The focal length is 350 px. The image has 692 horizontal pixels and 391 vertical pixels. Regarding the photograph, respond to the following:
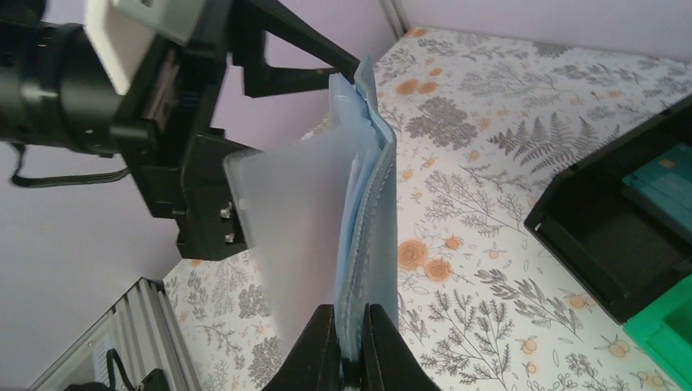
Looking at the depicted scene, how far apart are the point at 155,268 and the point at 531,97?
712 millimetres

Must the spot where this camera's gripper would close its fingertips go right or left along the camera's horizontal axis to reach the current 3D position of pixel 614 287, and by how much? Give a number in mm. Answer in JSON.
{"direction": "right", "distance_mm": 219}

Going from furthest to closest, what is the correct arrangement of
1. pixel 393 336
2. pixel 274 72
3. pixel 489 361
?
pixel 489 361 > pixel 274 72 > pixel 393 336

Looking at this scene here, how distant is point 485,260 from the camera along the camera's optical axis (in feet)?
1.28

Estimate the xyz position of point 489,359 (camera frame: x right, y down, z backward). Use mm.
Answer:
(137, 156, -337)

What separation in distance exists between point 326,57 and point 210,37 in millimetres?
72

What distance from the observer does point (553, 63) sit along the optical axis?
50.1cm

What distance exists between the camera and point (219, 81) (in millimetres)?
165

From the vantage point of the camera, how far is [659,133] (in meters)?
0.32

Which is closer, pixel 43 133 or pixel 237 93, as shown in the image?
pixel 43 133

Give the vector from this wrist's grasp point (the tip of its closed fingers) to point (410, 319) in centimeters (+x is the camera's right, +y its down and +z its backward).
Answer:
(6.9, 10.2, -29.8)

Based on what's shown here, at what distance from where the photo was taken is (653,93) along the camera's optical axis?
409mm

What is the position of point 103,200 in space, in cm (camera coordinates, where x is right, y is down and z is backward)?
(-39.8, 0.3, -56.5)

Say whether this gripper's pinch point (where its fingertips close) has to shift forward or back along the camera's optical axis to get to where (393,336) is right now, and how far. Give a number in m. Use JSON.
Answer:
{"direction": "back", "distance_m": 0.023}

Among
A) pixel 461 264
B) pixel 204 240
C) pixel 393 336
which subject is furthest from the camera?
pixel 461 264

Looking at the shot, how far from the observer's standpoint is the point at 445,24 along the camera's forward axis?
25.96 inches

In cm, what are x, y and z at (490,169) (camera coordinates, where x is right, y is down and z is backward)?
(18.6, -3.7, -45.3)

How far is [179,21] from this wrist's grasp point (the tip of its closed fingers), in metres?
0.12

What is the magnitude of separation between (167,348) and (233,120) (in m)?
0.39

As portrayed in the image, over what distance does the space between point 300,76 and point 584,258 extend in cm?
28.9

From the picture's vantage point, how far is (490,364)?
1.097ft

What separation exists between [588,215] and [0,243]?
2.560 feet

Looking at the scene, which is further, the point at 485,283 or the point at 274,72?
the point at 485,283

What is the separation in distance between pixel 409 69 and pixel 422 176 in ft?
0.84

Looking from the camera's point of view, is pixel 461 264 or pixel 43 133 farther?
pixel 461 264

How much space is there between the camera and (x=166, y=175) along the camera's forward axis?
14.2 centimetres

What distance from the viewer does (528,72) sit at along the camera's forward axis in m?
0.52
